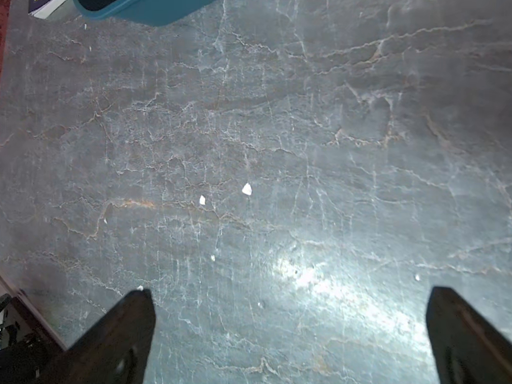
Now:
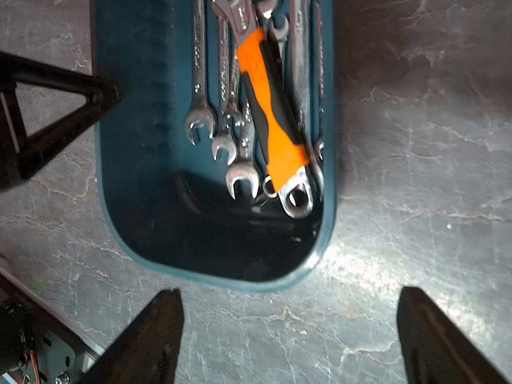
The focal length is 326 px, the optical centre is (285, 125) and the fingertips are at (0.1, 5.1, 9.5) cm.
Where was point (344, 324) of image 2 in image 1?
[319, 382]
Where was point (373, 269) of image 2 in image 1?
[344, 322]
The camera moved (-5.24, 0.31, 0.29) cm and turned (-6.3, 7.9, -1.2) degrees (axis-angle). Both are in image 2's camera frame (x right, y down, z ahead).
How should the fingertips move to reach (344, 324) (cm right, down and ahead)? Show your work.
Same point in image 1: (319, 382)
Lens distortion: small
With the camera's turn undone = (319, 382) rotated by (6.3, -7.9, 1.2) degrees = (268, 328)
Parallax in x = 268 − 344 = -76 px
Pixels from centre = 268 − 285 = -17 px
Depth = (focal length × move right − pixels from centre × move ahead) / parallax = (326 × (-5.24) − (-17) × 0.29) / (-76) = (-1708.24 − (-4.93)) / (-76) = -1703.31 / (-76) = 22.4 cm
Right of the camera ≈ 4.1 cm
Down from the camera ≈ 12.7 cm
Offset = (right, down, depth) − fingertips = (4.1, 12.7, 22.4) − (0.1, 5.1, 9.5) = (4.0, 7.6, 12.9) cm
Would the fingertips close on that exact spot? no
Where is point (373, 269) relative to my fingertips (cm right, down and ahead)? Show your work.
Same point in image 1: (344, 322)
Lens distortion: small
With the camera's turn undone = (344, 322) rotated by (6.3, -7.9, 1.2) degrees = (293, 274)
Parallax in x = 293 − 373 = -80 px
Pixels from centre = 293 − 285 = 8 px
Depth = (focal length × move right − pixels from centre × move ahead) / parallax = (326 × (-5.24) − 8 × 0.29) / (-80) = (-1708.24 − 2.32) / (-80) = -1710.56 / (-80) = 21.4 cm
Right of the camera ≈ 5.8 cm
Down from the camera ≈ 8.8 cm
Offset = (right, down, depth) − fingertips = (5.8, 8.8, 21.4) − (0.1, 5.1, 9.5) = (5.7, 3.7, 11.9) cm
Would the fingertips close on that exact spot? no
